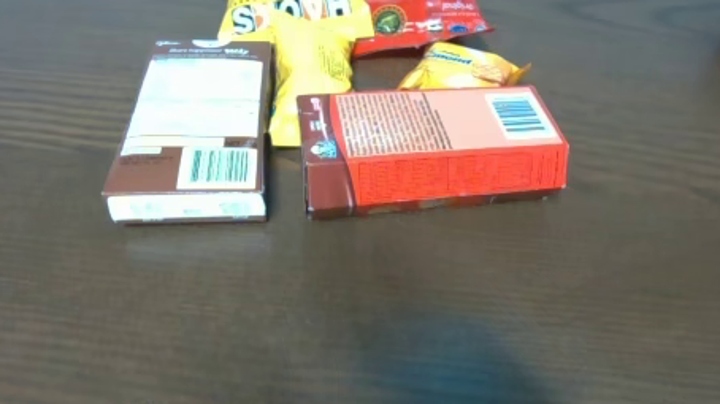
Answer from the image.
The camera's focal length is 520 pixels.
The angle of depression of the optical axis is 46 degrees.
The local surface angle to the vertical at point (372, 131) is 88 degrees.
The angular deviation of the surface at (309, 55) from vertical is 87 degrees.
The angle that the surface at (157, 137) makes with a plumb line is 89 degrees.
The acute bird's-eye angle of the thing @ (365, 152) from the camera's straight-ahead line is 79 degrees.
